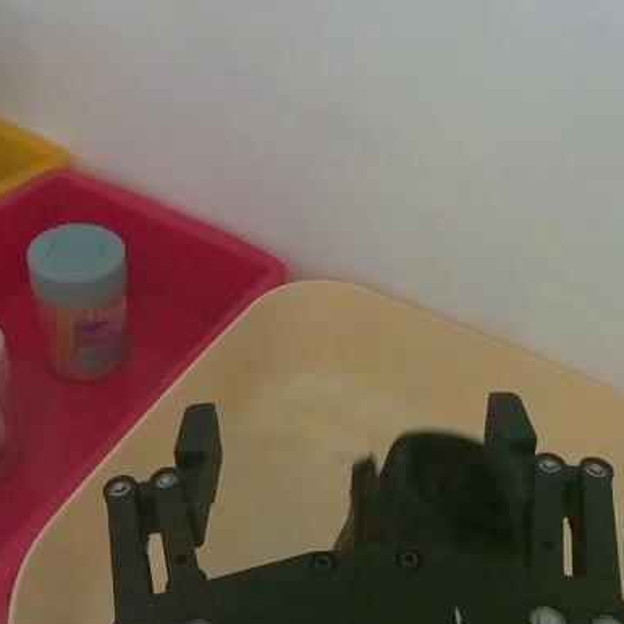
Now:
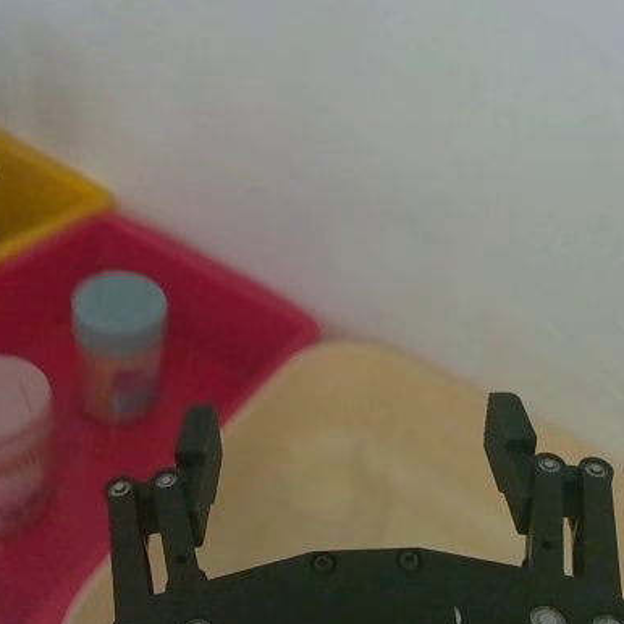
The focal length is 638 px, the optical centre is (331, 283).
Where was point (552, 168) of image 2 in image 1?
[504, 78]
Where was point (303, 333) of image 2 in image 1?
[269, 273]
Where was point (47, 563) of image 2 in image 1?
[19, 517]
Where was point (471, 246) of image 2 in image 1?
[430, 170]
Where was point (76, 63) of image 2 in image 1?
[17, 14]
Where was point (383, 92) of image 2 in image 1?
[329, 14]
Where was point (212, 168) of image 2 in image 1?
[165, 113]
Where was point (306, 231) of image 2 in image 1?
[264, 171]
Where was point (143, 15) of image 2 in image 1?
out of view
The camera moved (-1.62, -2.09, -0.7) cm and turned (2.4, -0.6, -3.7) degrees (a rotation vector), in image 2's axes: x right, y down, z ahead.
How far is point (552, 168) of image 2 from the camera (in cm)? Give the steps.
Same point in image 1: (504, 78)
Lens distortion: small
Without the rotation = (504, 78) rotated by (-2.4, 0.6, 3.7) degrees = (521, 118)
Parallax in y = 118 - 168 = -50 px
Pixels from centre = 118 - 283 = -165 px
Depth = (focal length * move down - pixels from centre * move ahead) / parallax = (638 * (-2.09) - (-165) * (-0.7)) / (-50) = (-1333.42 - 115.5) / (-50) = -1448.92 / (-50) = 29.0 cm
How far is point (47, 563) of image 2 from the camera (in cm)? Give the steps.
Same point in image 1: (19, 517)
Lens distortion: small
Without the rotation = (19, 517) rotated by (-2.4, 0.6, 3.7) degrees = (7, 526)
Parallax in x = 7 - 47 = -40 px
Pixels from centre = 7 - 331 = -324 px
Depth = (focal length * move right - pixels from centre * move ahead) / parallax = (638 * (-1.62) - (-324) * (-0.7)) / (-40) = (-1033.56 - 226.8) / (-40) = -1260.36 / (-40) = 31.5 cm
